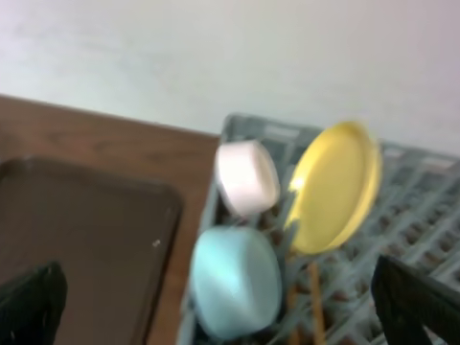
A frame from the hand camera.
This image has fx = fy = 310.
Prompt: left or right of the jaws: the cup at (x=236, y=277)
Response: right

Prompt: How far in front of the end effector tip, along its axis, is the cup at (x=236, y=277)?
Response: about 14.9 cm

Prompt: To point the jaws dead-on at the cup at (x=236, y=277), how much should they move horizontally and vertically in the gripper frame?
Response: 2.1 cm to the right, 13.7 cm down

